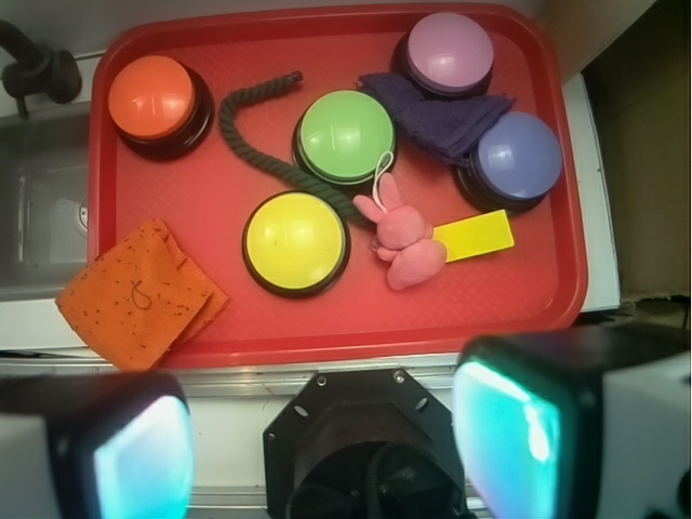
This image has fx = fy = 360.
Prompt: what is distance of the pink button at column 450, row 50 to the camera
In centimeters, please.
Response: approx. 27.2 centimeters

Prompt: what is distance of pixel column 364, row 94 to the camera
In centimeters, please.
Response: approx. 28.7 centimeters

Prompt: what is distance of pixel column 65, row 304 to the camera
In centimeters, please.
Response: approx. 25.6 centimeters

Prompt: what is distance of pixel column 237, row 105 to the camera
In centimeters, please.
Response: approx. 30.5 centimeters

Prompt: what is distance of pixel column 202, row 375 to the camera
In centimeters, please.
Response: approx. 28.8 centimeters

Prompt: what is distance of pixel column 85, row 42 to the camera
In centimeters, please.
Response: approx. 30.3 centimeters

